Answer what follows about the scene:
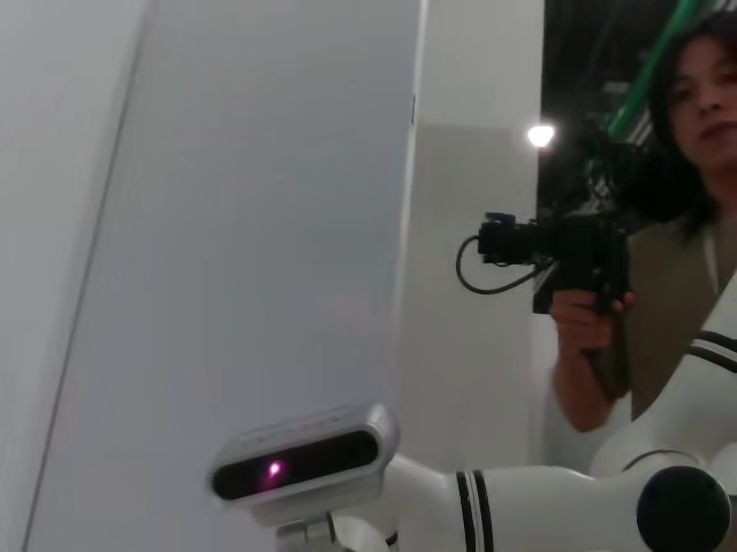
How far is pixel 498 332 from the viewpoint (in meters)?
1.672

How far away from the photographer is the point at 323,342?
0.853 m

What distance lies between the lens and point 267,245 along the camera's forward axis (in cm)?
89.1

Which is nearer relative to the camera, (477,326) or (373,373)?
(373,373)

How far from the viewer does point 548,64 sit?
4.208m

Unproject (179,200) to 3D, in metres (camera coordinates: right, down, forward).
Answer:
(-0.236, -0.102, 0.913)

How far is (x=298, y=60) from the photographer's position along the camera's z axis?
0.969 metres

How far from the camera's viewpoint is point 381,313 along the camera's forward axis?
0.863 meters

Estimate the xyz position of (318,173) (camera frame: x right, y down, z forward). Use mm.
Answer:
(-56, -140, 920)

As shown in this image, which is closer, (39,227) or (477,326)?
(39,227)

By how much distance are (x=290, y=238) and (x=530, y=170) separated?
3.563 ft

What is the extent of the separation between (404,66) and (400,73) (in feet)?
0.041

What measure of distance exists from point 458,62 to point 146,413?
1385 mm

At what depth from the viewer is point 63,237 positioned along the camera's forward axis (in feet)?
2.724

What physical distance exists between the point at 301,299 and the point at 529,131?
1.181m

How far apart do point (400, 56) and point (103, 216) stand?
451 mm

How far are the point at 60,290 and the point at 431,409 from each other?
3.202ft

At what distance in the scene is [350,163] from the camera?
0.923 m

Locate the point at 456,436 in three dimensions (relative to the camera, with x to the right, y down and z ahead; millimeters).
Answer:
(218, 360, 1602)

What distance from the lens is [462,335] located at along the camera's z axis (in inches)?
65.38

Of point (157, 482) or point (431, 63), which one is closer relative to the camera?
point (157, 482)
